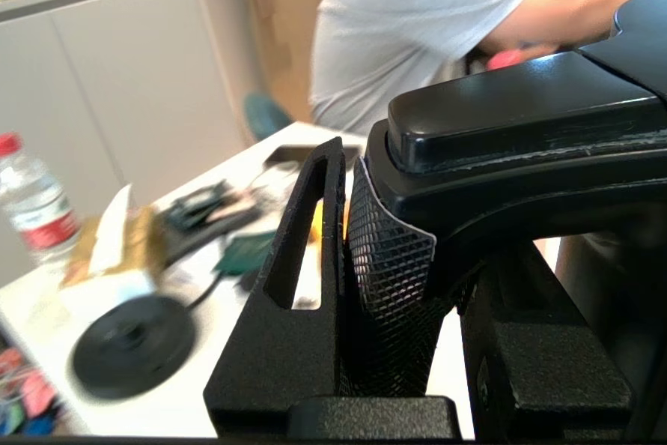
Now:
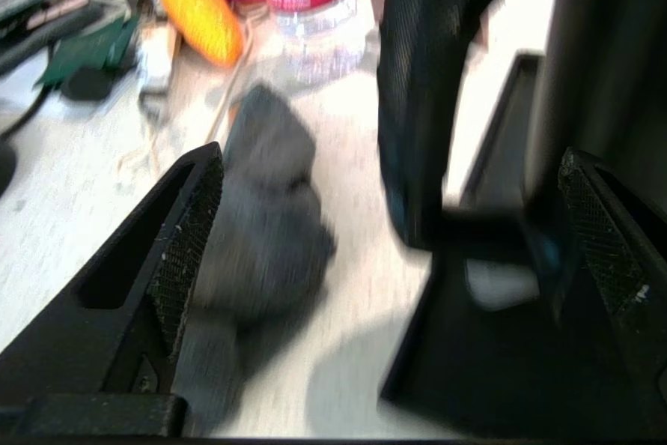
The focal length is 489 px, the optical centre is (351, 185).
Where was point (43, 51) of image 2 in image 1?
[218, 239]
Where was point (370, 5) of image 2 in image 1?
hidden
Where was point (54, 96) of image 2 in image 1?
[227, 281]
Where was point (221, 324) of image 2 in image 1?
out of view
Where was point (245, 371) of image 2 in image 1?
out of view
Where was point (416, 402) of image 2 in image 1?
out of view
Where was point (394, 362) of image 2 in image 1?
out of view
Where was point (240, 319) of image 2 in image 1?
out of view
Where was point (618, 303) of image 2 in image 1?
on the gripper
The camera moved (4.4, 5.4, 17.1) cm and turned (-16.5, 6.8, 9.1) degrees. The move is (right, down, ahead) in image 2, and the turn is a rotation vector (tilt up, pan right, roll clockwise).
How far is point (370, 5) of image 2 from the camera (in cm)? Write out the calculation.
Same point in image 1: hidden, so can't triangulate
Depth by eye ~ 38.6 cm
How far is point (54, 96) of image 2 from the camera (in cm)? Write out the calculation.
Same point in image 1: (227, 281)
Lens distortion: small
With the camera's turn undone = (227, 281) rotated by (16.5, -6.8, -9.1) degrees = (172, 164)
Parallax in x = 172 - 54 = 118 px
Pixels from centre = 172 - 351 = -179 px
Depth = (focal length * move right - pixels from centre * move ahead) / parallax = (489 * 4.4 - (-179) * 17.1) / 118 = (2151.6 - (-3060.9)) / 118 = 5212.5 / 118 = 44.2 cm
